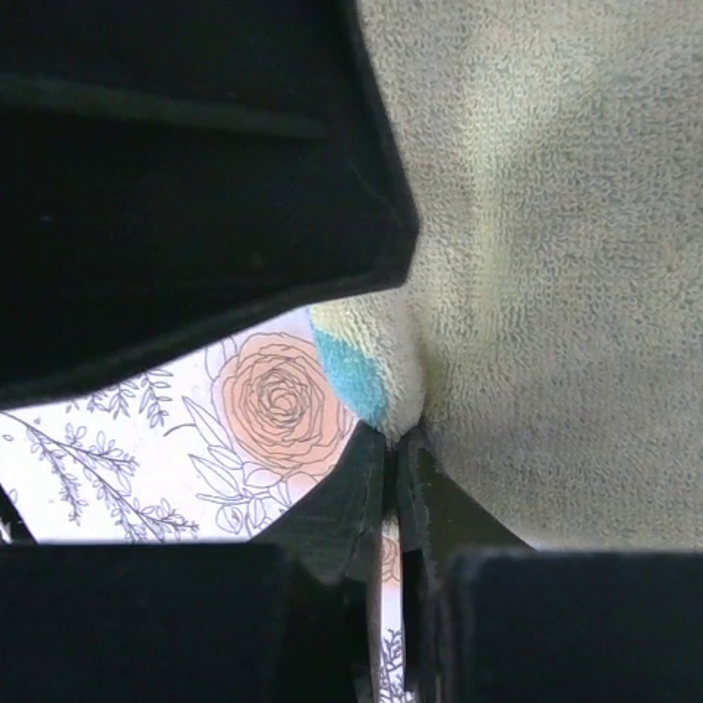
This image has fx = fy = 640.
Q1. Relative to where the hand is now, is the towel at column 686, row 343 left or right? Reply in plain English.
A1. The towel at column 686, row 343 is positioned to the gripper's right.

